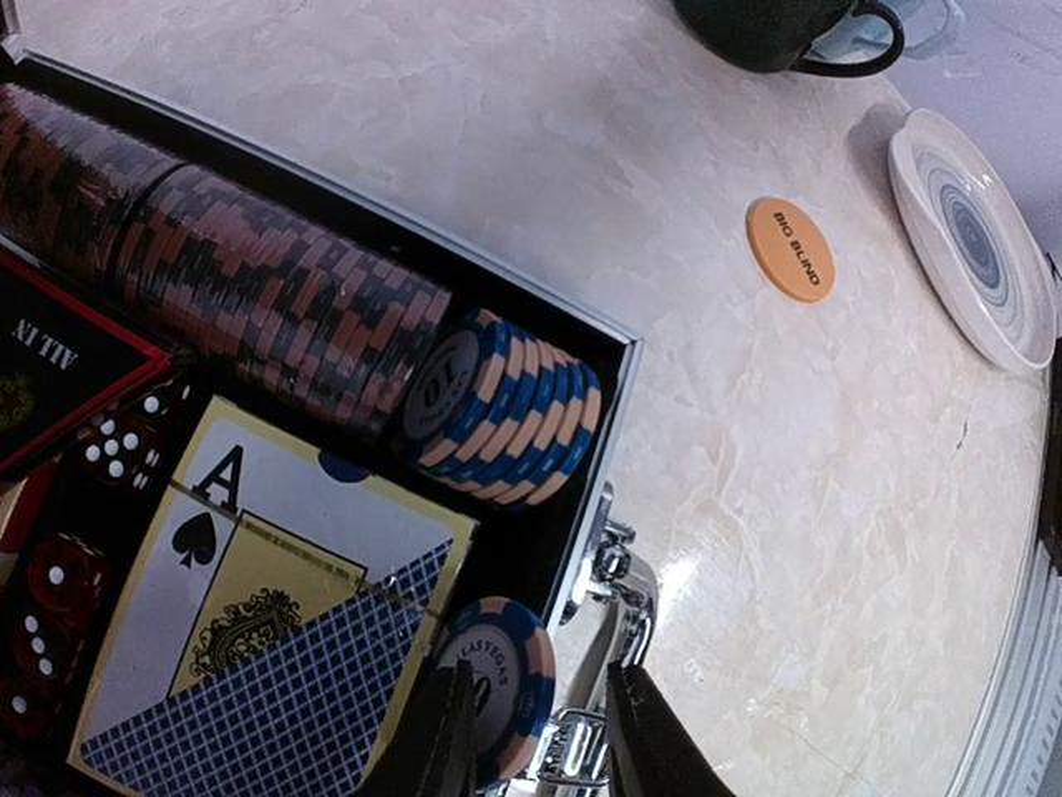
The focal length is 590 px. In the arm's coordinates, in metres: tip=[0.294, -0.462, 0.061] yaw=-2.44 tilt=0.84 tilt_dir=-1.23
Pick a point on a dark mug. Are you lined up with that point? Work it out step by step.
Dark mug: pixel (760, 34)
Going straight down, the gripper lands at: (540, 689)
Offset right in the image ≈ 0.132 m
Offset up in the image ≈ 0.260 m
Image right, in the arm's axes = (cos(yaw), sin(yaw)) = (cos(-2.44), sin(-2.44)) = (-0.764, -0.645)
Image up, in the arm's axes = (-sin(yaw), cos(yaw)) = (0.645, -0.764)
Move = offset right × image right + offset up × image up = 0.132 × (-0.764, -0.645) + 0.260 × (0.645, -0.764) = (0.067, -0.284) m
New position = tip + move = (0.294, -0.462) + (0.067, -0.284) = (0.361, -0.746) m
Length of the move = √(0.067² + (-0.284)²) = 0.292 m
Lined up (within 0.02 m)? 0.292 ≥ 0.02, so no
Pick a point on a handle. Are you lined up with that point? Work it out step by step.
Handle: pixel (813, 67)
Going straight down, the gripper lands at: (540, 689)
Offset right in the image ≈ 0.181 m
Offset up in the image ≈ 0.270 m
Image right, in the arm's axes = (cos(yaw), sin(yaw)) = (cos(-2.44), sin(-2.44)) = (-0.764, -0.645)
Image up, in the arm's axes = (-sin(yaw), cos(yaw)) = (0.645, -0.764)
Move = offset right × image right + offset up × image up = 0.181 × (-0.764, -0.645) + 0.270 × (0.645, -0.764) = (0.036, -0.323) m
New position = tip + move = (0.294, -0.462) + (0.036, -0.323) = (0.330, -0.785) m
Length of the move = √(0.036² + (-0.323)²) = 0.325 m
Lined up (within 0.02 m)? 0.325 ≥ 0.02, so no
